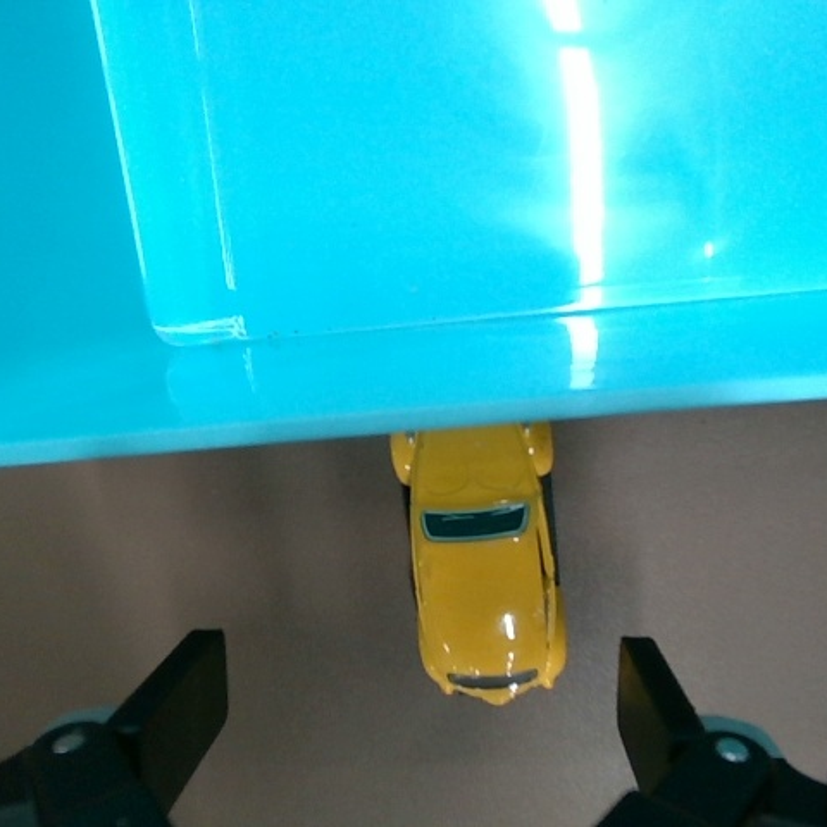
Depth of the car from the viewer (centimetres)? A rough figure will do. Leave out the unit. 19
left or right of the jaws: the car right
